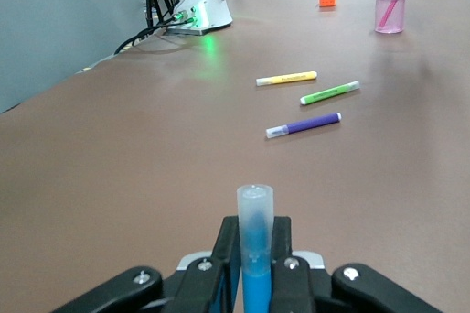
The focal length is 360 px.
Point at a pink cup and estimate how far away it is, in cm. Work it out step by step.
Pixel: (390, 13)
Edge pixels: (376, 12), (403, 12)
Apparent span = 403 - 376 = 27 px
Physical span ~ 7.4 cm
Distance = focal length * physical span / apparent span = 360 * 7.4 / 27 = 98.7 cm
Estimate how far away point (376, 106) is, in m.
0.648
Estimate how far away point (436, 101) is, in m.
0.645
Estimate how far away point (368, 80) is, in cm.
75.0
